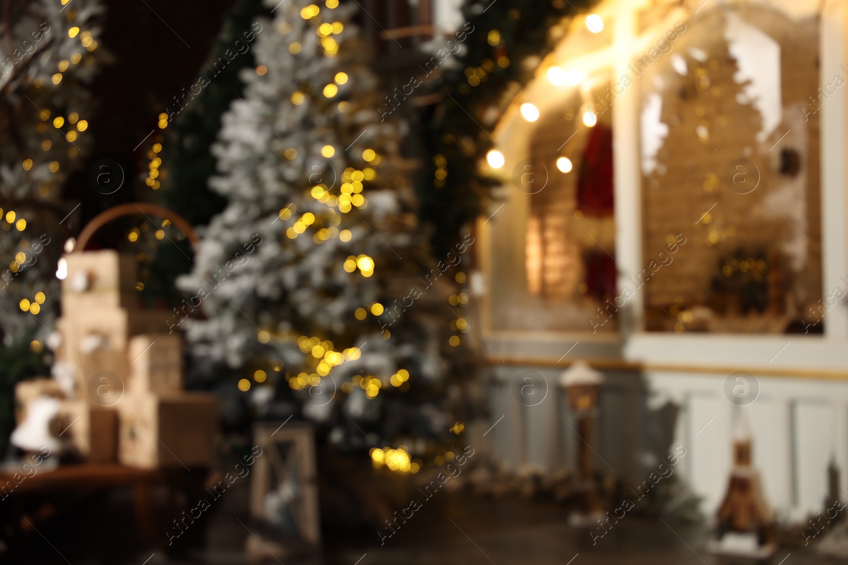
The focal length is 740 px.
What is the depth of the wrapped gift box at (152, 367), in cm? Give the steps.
Edge pixels: (155, 334), (155, 392)
Real size ≈ 29.4 cm
Size in pixels = 392 − 334 = 58 px
Depth = focal length × real size / size in pixels = 740 × 29.4 / 58 = 375.1 cm
